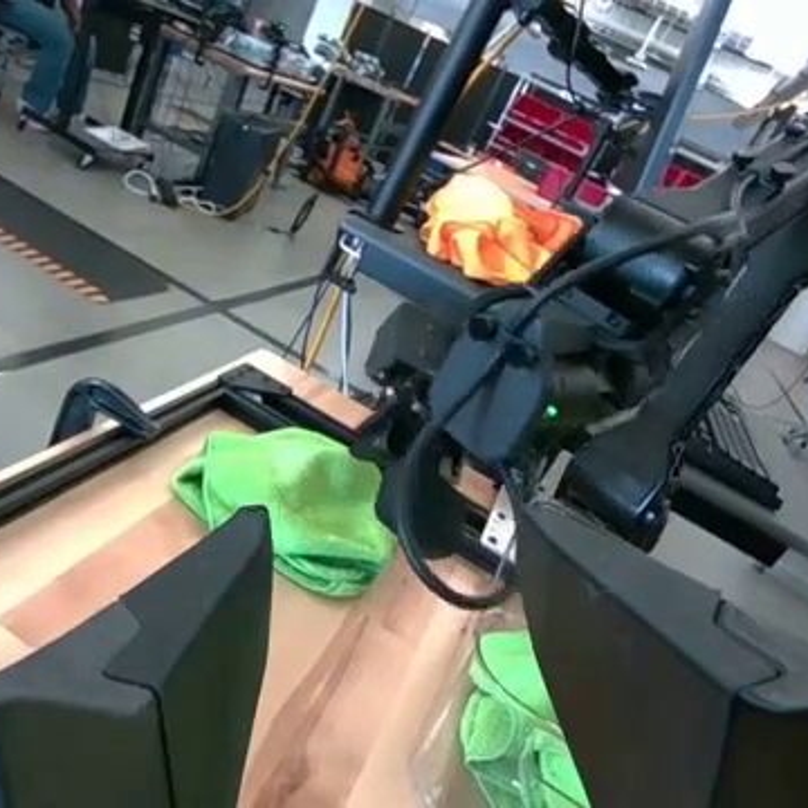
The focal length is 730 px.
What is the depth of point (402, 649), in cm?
52.7
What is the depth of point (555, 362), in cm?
34.3
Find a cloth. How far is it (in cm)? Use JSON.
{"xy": [488, 234], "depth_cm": 97.4}
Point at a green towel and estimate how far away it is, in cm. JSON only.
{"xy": [283, 470], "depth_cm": 58.3}
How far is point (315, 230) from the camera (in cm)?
516.6
